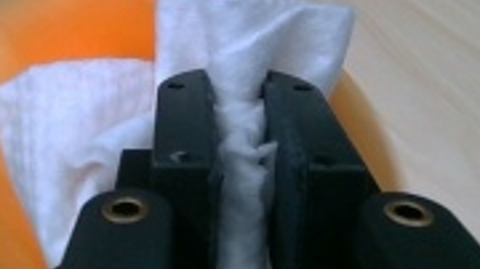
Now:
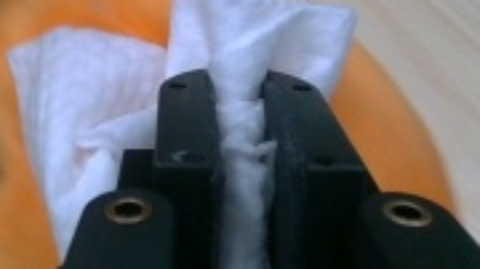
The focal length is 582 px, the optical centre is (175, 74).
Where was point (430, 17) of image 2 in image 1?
[407, 16]
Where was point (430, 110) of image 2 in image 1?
[407, 102]
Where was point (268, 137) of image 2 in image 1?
moved
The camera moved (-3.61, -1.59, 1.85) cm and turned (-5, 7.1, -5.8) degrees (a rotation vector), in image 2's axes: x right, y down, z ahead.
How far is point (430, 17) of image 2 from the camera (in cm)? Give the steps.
Same point in image 1: (407, 16)
Lens distortion: small
With the camera's turn undone = (407, 16) rotated by (5, -7.1, 5.8) degrees = (336, -13)
Shift in x = 336 - 430 = -94 px
Pixels from centre = 336 - 175 = 161 px
Depth = (focal length * move right - pixels from centre * move ahead) / shift = (582 * (-3.61) - 161 * 1.85) / (-94) = (-2101.02 - 297.85) / (-94) = -2398.87 / (-94) = 25.5 cm
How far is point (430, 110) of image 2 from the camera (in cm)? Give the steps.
Same point in image 1: (407, 102)
Lens distortion: small
With the camera's turn undone = (407, 102) rotated by (5, -7.1, 5.8) degrees = (325, 70)
Shift in x = 325 - 430 = -105 px
Pixels from centre = 325 - 175 = 150 px
Depth = (focal length * move right - pixels from centre * move ahead) / shift = (582 * (-3.61) - 150 * 1.85) / (-105) = (-2101.02 - 277.5) / (-105) = -2378.52 / (-105) = 22.7 cm
